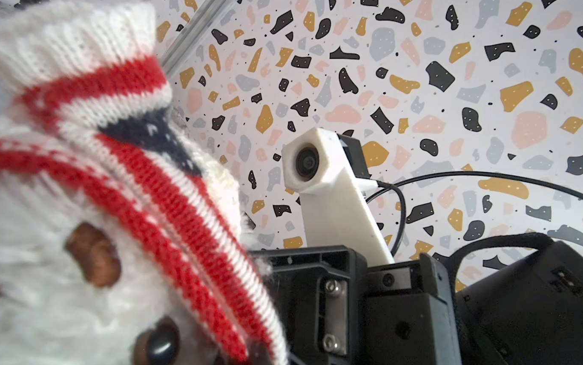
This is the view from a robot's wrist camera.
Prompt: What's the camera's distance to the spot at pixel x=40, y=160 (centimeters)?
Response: Roughly 6 cm from the viewpoint.

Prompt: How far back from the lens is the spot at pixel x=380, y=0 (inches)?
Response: Estimated at 26 in.

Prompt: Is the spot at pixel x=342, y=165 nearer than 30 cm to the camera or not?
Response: Yes.

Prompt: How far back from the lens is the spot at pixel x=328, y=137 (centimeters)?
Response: I'd estimate 18 cm.

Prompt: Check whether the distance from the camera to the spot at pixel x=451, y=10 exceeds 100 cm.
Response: No.

